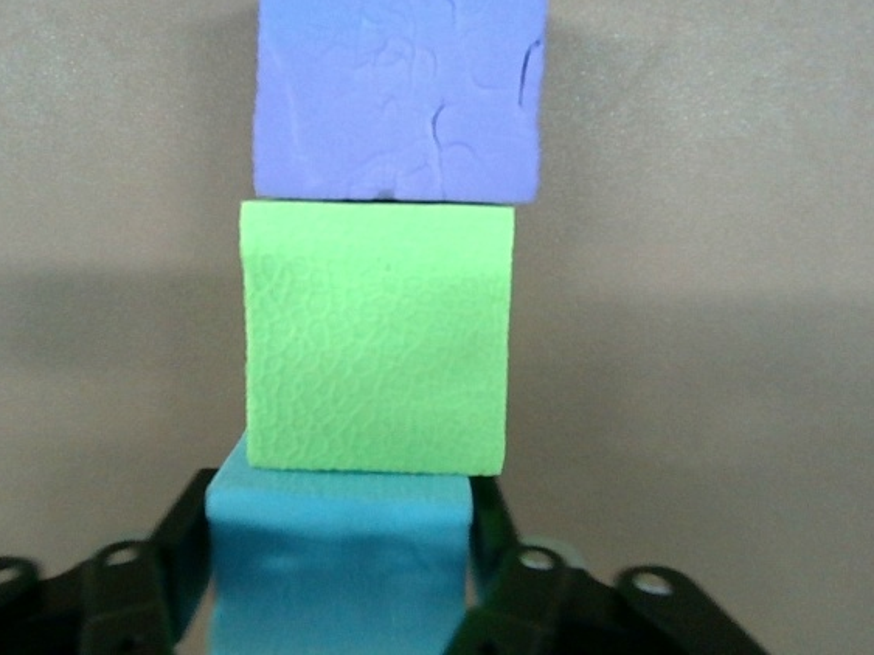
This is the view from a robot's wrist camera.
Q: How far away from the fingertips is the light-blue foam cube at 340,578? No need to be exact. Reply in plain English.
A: The light-blue foam cube at 340,578 sits 3 centimeters from the gripper's fingertips.
